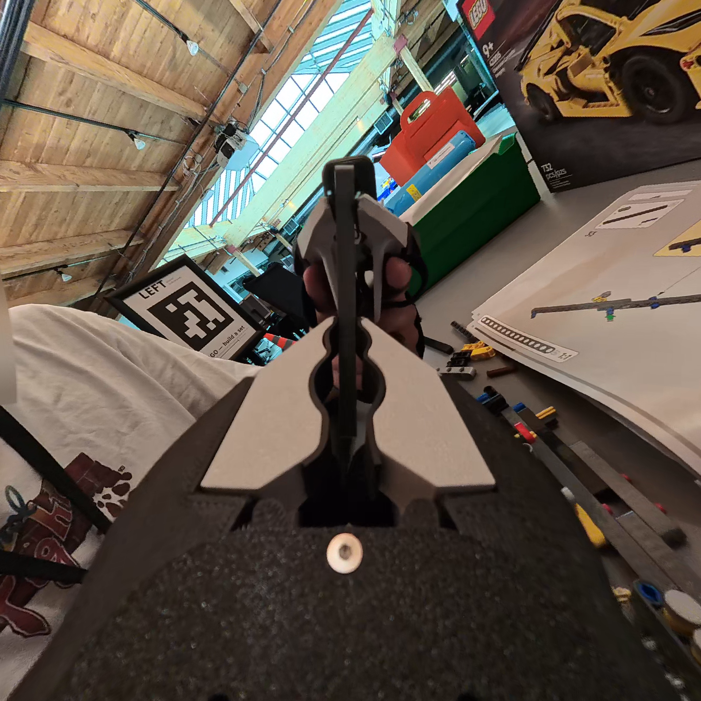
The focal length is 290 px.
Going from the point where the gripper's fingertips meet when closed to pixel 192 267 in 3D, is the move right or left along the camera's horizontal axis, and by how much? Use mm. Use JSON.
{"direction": "left", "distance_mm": 439}

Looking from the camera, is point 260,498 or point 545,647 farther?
point 260,498

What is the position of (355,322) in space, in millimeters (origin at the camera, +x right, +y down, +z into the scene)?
(2, -12, 129)

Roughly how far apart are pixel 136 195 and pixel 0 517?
5.641 metres

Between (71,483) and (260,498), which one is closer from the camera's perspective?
(260,498)

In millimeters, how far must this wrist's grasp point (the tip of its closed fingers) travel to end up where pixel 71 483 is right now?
282

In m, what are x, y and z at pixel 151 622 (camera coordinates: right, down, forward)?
(-0.029, 0.039, 0.042)

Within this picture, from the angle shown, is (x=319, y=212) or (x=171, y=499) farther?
(x=319, y=212)

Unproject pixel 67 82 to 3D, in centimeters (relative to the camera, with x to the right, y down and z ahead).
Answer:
(-254.7, -241.2, 264.9)

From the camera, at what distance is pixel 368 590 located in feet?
0.149

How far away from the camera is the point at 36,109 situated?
258.4 centimetres

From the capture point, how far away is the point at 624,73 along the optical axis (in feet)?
0.852

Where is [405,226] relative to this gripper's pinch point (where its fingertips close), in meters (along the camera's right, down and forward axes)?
(0.032, -0.055, 0.013)

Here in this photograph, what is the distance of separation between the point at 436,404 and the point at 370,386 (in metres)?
0.027

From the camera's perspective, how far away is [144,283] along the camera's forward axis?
72.4 centimetres

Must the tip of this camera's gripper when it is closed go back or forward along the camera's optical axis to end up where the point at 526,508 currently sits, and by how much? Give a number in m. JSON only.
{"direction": "back", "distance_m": 0.092}

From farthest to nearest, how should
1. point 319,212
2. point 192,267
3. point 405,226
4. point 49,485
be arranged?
point 192,267 → point 49,485 → point 405,226 → point 319,212

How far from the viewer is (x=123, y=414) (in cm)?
31.9

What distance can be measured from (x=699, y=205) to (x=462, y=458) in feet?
1.041

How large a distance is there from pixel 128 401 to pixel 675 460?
0.438 metres

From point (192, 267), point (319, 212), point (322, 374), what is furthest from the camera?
point (192, 267)

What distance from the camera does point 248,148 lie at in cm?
432.6

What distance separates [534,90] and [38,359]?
2.015 ft

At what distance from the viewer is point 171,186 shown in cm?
462.2

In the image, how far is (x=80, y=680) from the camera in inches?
1.48

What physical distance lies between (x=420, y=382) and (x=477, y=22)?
0.479 m

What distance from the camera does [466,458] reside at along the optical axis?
0.229ft
